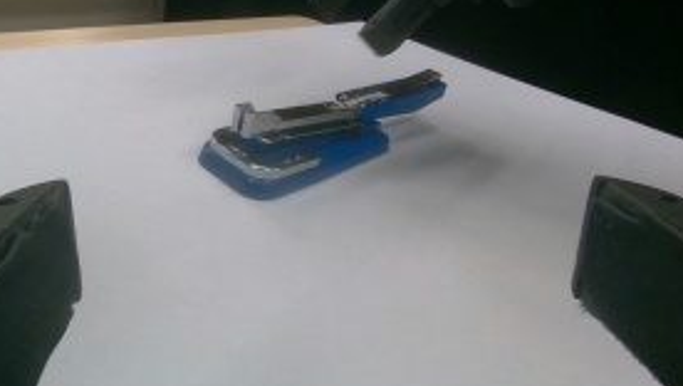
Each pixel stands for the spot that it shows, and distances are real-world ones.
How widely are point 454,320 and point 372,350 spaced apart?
0.156 ft

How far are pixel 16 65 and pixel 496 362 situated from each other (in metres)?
0.345

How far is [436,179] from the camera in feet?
1.194

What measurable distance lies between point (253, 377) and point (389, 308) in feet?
0.243

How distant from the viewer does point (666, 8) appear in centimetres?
77.4

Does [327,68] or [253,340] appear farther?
[327,68]

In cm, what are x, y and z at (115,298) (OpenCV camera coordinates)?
(-8.6, 4.0, 19.6)

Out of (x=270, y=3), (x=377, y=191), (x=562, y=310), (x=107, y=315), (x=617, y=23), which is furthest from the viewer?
(x=270, y=3)

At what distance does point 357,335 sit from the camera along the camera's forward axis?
0.217 m

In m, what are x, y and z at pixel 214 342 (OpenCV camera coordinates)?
(-0.046, 0.054, 0.192)

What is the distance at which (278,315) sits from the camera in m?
0.214

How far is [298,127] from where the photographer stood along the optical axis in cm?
31.1

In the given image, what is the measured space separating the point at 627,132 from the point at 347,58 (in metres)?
0.289

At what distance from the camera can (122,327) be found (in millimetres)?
185

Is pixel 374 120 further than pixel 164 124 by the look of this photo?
Yes

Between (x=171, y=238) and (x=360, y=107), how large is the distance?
167 mm

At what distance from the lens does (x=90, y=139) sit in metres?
0.288

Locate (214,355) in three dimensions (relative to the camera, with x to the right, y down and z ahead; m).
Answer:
(-0.045, 0.057, 0.188)

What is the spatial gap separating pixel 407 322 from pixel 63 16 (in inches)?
67.56

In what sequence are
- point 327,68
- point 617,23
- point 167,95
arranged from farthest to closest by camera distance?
point 617,23
point 327,68
point 167,95

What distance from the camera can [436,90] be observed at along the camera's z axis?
42.0 centimetres

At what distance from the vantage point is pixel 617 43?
818mm

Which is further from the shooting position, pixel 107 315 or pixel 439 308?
pixel 439 308
